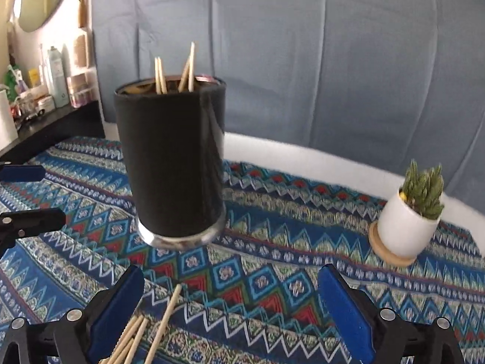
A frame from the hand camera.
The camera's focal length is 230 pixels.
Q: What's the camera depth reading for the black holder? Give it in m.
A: 0.190
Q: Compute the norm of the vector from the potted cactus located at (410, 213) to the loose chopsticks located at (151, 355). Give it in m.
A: 0.287
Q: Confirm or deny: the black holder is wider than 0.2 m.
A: No
